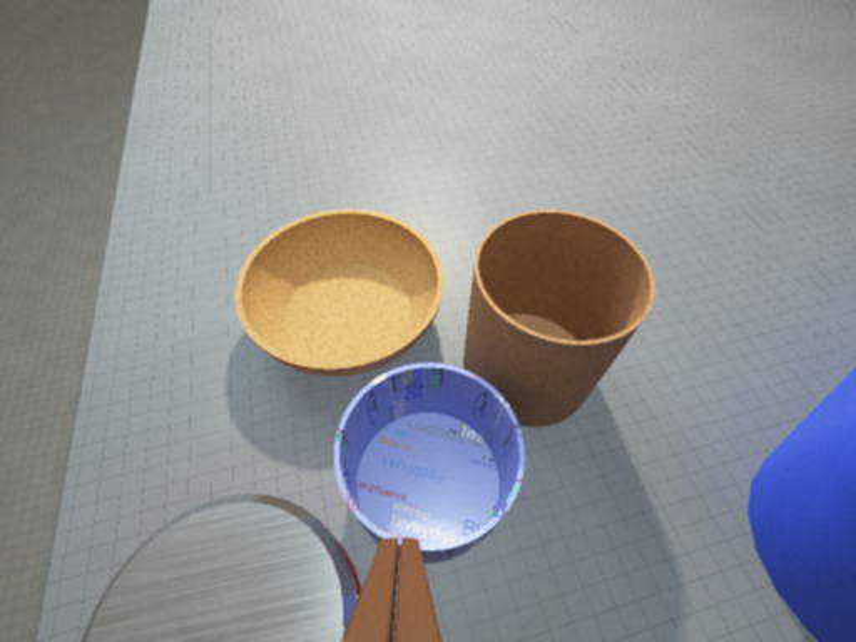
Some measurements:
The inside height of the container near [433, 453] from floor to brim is 0.040 m.
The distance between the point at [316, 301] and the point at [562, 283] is 0.131 m.
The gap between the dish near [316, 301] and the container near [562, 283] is 0.015 m.
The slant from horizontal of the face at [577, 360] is 89 deg.
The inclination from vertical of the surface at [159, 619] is 90 deg.
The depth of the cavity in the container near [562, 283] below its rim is 0.071 m.
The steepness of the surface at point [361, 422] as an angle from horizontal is 88 deg.
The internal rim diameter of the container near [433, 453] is 0.065 m.
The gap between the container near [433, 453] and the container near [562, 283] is 0.009 m.
